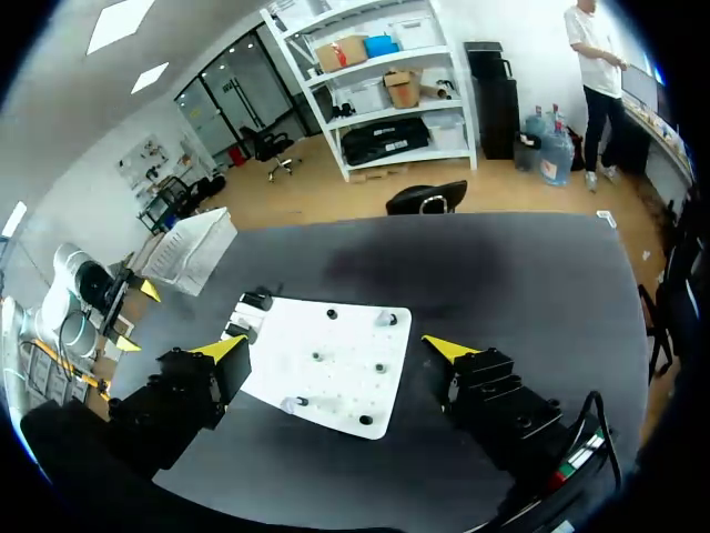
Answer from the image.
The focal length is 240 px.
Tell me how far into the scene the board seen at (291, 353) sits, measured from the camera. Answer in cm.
approx. 29.2 cm
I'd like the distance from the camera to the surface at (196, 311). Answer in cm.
approx. 44.3 cm
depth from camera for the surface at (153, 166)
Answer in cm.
approx. 298.9 cm
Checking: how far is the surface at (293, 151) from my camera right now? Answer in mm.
approx. 3454 mm
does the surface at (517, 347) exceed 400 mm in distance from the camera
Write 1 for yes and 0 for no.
0
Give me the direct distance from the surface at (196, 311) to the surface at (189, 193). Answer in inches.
approx. 141.5 in
